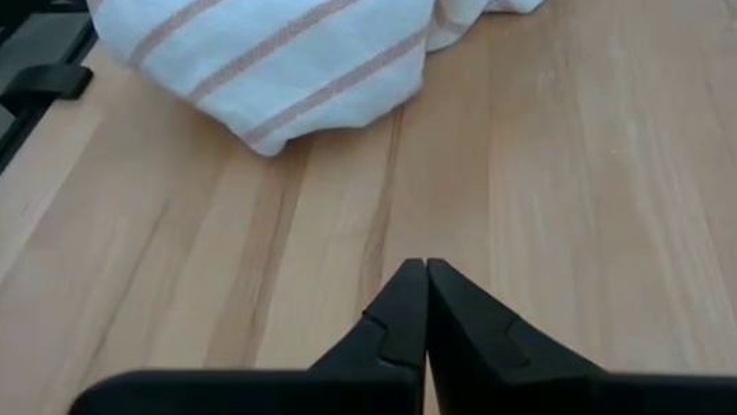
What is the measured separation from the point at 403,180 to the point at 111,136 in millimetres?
177

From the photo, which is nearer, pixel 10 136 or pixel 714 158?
pixel 714 158

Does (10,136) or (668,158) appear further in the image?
(10,136)

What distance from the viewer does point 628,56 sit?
240 millimetres

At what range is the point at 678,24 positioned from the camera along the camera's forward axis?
248 millimetres

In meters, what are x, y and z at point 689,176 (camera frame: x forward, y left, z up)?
(0.197, -0.147, 0.014)

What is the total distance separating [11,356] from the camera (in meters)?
0.203

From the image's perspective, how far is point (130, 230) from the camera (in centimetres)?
22.9

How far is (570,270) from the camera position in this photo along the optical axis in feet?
0.603

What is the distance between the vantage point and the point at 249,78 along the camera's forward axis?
0.704 ft

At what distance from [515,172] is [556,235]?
0.037 meters

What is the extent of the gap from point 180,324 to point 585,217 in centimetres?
18.4

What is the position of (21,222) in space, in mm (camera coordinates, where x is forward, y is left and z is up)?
(243, 184, -8)

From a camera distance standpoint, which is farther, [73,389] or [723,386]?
[73,389]

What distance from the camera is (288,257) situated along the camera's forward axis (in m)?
0.207

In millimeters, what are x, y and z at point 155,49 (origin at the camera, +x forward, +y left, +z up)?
(219, 103, 77)

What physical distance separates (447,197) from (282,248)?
8.1cm

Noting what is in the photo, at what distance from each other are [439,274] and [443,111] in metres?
0.161

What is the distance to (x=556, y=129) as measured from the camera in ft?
0.729

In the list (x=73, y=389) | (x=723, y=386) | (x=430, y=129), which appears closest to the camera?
(x=723, y=386)

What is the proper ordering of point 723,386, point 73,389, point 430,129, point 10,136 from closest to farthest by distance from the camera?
point 723,386, point 73,389, point 430,129, point 10,136

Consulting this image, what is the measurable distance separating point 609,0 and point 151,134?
0.945 feet

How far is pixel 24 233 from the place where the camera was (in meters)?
0.239
